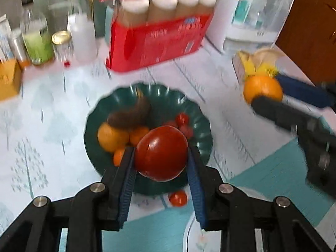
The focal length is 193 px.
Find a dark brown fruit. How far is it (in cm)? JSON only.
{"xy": [130, 114], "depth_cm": 31.1}
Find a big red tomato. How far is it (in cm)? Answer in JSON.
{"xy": [161, 153], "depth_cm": 11.2}
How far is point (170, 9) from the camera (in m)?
0.368
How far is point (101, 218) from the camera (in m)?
0.067
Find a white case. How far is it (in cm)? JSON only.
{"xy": [253, 7], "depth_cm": 51.8}
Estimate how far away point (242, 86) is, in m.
0.495
